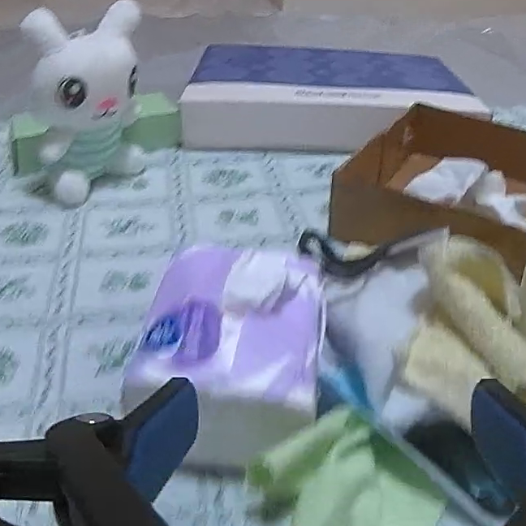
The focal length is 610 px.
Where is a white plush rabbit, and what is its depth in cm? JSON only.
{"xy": [84, 78], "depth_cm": 49.2}
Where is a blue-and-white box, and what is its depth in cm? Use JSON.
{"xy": [247, 96], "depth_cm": 64.8}
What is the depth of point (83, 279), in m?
0.44
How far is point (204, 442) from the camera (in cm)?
29.2
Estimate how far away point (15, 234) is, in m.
0.48
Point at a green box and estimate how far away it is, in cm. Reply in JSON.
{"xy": [157, 129], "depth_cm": 64.0}
